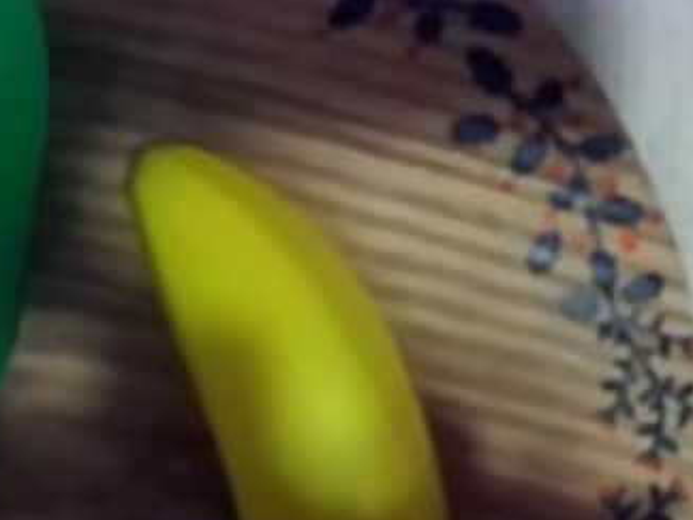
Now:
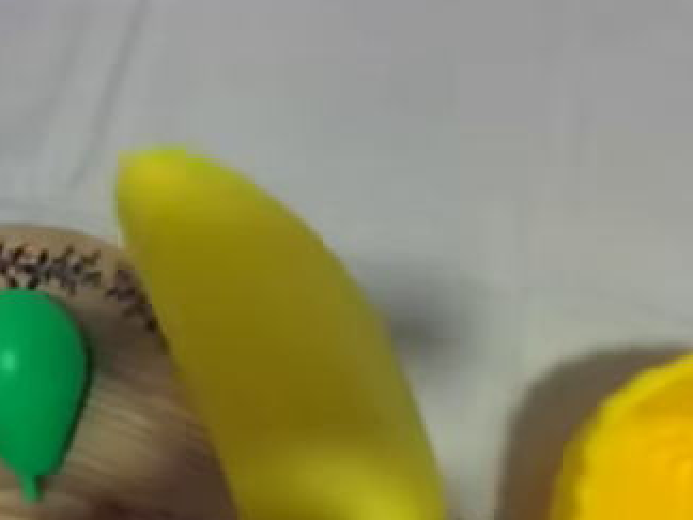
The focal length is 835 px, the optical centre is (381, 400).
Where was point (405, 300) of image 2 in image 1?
out of view
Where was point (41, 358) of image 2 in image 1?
out of view
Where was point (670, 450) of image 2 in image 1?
out of view
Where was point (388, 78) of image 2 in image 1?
out of view
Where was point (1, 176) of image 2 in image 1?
out of view
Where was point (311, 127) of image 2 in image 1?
out of view
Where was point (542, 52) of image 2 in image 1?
out of view
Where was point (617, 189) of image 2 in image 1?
out of view
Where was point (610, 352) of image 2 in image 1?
out of view
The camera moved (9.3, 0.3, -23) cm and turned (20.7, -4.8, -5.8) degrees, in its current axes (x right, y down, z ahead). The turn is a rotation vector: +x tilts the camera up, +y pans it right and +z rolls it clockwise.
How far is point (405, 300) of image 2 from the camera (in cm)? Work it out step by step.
Match in image 1: out of view, so can't triangulate
Depth by eye ≈ 38.2 cm
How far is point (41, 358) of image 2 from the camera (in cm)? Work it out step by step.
Match in image 1: out of view, so can't triangulate
Depth by eye ≈ 31.1 cm
